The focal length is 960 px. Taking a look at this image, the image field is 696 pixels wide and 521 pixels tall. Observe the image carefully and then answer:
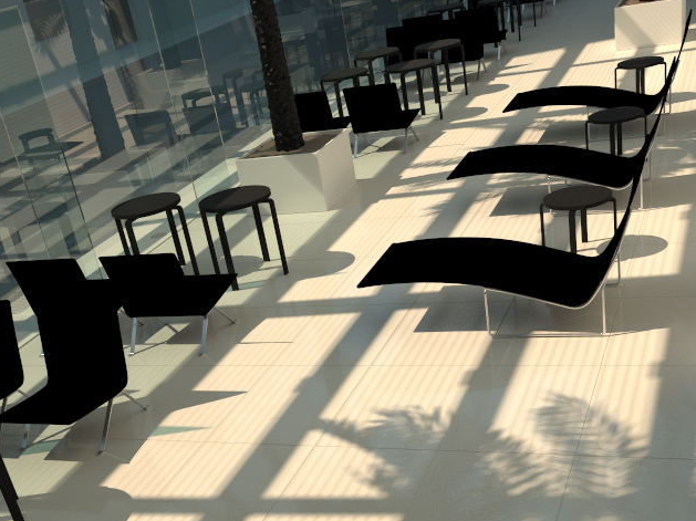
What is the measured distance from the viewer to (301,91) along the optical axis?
1395cm

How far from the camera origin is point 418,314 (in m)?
7.83

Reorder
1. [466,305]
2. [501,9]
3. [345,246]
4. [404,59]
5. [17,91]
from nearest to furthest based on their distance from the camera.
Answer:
[466,305] → [17,91] → [345,246] → [404,59] → [501,9]

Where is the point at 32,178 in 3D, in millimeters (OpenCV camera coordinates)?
(-2827, -715, 8910)

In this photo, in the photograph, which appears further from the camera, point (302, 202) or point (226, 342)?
point (302, 202)

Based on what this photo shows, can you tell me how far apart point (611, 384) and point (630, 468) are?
101cm

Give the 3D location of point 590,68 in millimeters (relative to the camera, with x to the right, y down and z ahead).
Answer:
(3685, -2847, 15716)

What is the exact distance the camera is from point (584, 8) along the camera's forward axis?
21.5 metres

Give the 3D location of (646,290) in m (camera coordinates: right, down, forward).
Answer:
(2.27, 0.24, 7.51)

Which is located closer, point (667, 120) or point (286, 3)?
point (667, 120)

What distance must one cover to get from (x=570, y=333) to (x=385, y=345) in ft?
4.49

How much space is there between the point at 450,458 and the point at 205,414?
78.0 inches

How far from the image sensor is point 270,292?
891 centimetres

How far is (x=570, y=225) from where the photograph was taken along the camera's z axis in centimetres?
807

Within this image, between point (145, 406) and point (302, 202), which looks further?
point (302, 202)

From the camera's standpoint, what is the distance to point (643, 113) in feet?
34.5

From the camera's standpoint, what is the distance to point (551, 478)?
5301mm

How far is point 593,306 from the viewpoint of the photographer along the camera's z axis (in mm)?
7393

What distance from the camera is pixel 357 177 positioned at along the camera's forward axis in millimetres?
12141

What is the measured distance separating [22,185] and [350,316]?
3.27m

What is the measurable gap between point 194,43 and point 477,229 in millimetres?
3848

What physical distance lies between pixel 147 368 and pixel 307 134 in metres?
4.85

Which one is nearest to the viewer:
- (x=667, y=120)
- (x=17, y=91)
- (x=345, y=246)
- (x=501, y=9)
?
(x=17, y=91)
